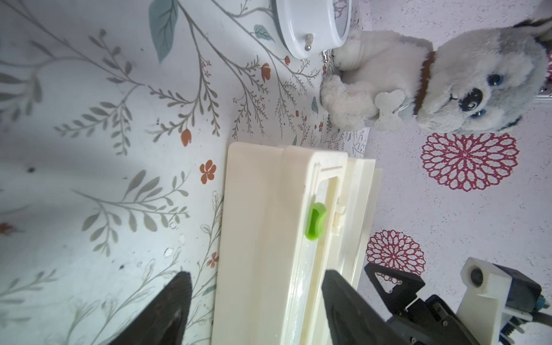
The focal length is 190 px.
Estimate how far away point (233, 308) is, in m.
0.17
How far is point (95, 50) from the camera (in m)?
0.09
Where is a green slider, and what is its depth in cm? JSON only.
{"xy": [315, 220], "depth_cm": 12.6}
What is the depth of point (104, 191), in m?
0.10
